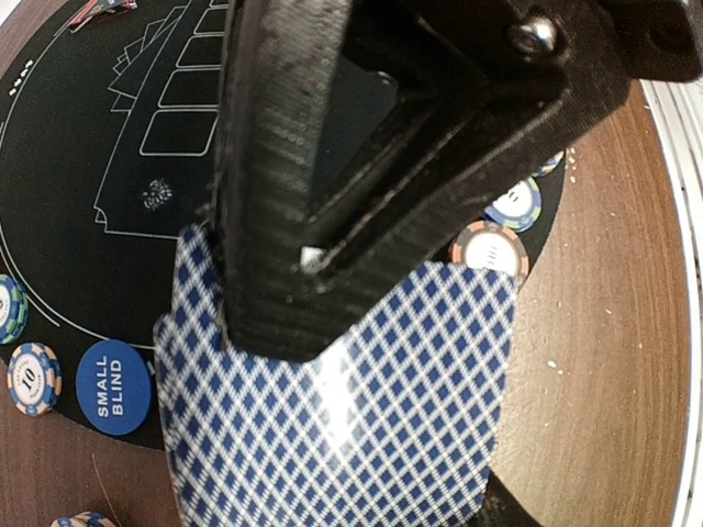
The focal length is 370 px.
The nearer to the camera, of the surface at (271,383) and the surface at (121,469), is the surface at (271,383).
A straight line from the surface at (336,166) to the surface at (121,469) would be 19.7cm long.
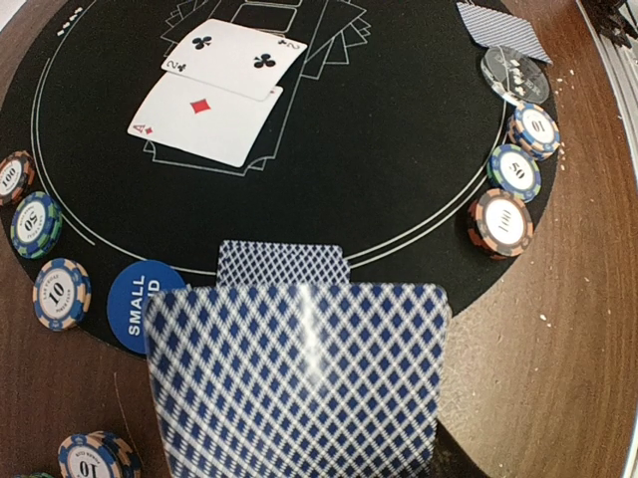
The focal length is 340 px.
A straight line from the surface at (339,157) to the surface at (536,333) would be 15.8cm long.
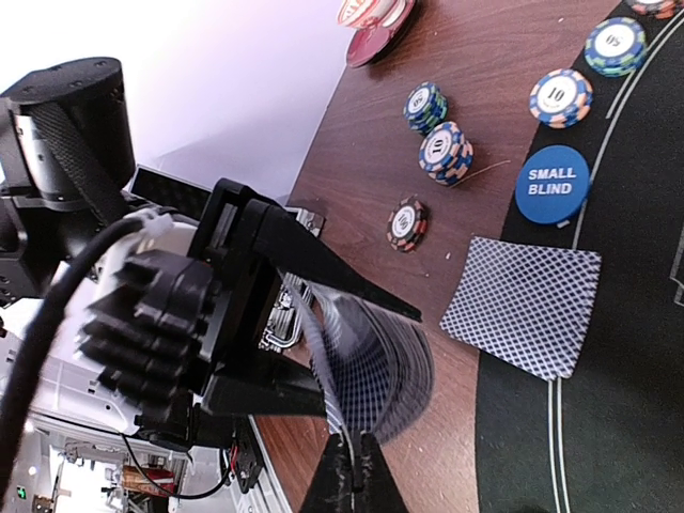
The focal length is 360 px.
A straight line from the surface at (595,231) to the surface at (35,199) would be 28.0cm long.
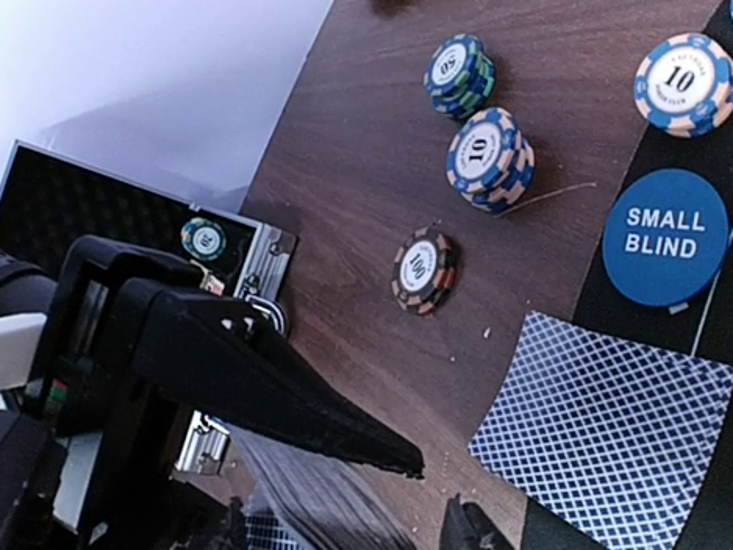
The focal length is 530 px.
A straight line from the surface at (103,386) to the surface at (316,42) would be 46.5cm long.
